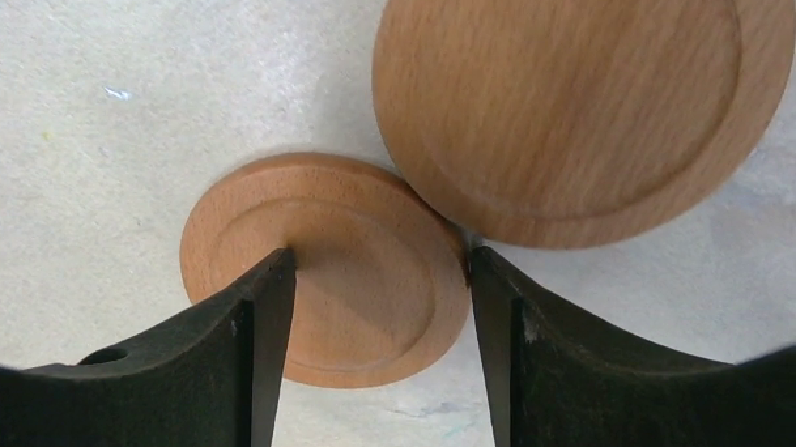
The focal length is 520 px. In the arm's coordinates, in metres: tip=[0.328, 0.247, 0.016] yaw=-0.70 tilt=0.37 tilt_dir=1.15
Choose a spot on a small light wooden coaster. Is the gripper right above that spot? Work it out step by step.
Small light wooden coaster: at (326, 286)
Spot straight below the gripper: (382, 256)
Offset right in the image ≈ -0.018 m
Offset up in the image ≈ -0.013 m
Image right, in the arm's axes = (cos(yaw), sin(yaw)) = (cos(-0.70), sin(-0.70)) = (0.765, -0.644)
Image up, in the arm's axes = (-sin(yaw), cos(yaw)) = (0.644, 0.765)
Move = offset right × image right + offset up × image up = -0.018 × (0.765, -0.644) + (-0.013) × (0.644, 0.765) = (-0.022, 0.002) m
Goal = tip + move = (0.328, 0.247) + (-0.022, 0.002) = (0.306, 0.249) m
Length of the move = √((-0.022)² + 0.002²) = 0.022 m
Lined up (within 0.02 m)? 0.022 ≥ 0.02, so no
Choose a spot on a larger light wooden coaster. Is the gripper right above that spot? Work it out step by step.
Larger light wooden coaster: at (567, 58)
Spot straight below the gripper: (382, 256)
Offset right in the image ≈ 0.042 m
Offset up in the image ≈ 0.059 m
Image right, in the arm's axes = (cos(yaw), sin(yaw)) = (cos(-0.70), sin(-0.70)) = (0.765, -0.644)
Image up, in the arm's axes = (-sin(yaw), cos(yaw)) = (0.644, 0.765)
Move = offset right × image right + offset up × image up = 0.042 × (0.765, -0.644) + 0.059 × (0.644, 0.765) = (0.070, 0.018) m
Goal = tip + move = (0.328, 0.247) + (0.070, 0.018) = (0.398, 0.265) m
Length of the move = √(0.070² + 0.018²) = 0.072 m
Lined up (within 0.02 m)? 0.072 ≥ 0.02, so no
